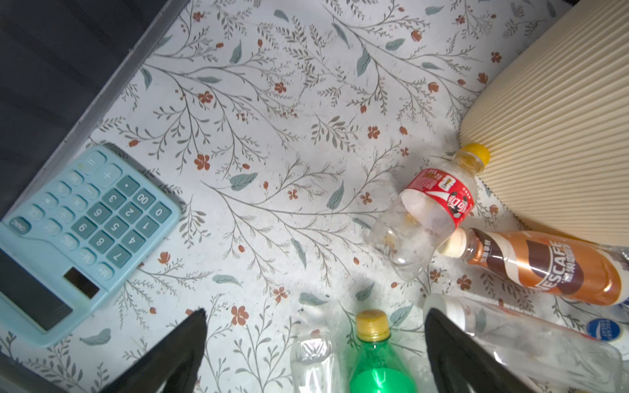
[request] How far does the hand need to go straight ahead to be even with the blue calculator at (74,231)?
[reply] ~5in
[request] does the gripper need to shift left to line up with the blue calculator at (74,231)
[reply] yes
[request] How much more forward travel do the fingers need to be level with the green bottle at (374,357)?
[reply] ~2in
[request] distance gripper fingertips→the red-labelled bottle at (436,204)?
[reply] ~6in
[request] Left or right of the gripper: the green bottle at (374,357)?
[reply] right
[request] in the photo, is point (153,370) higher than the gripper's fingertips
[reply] no
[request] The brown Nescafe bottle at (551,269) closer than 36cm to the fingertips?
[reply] yes
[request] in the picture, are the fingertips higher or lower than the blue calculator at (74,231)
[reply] lower
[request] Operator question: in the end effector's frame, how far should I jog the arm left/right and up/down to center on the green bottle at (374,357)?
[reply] right by 2in, then down by 5in
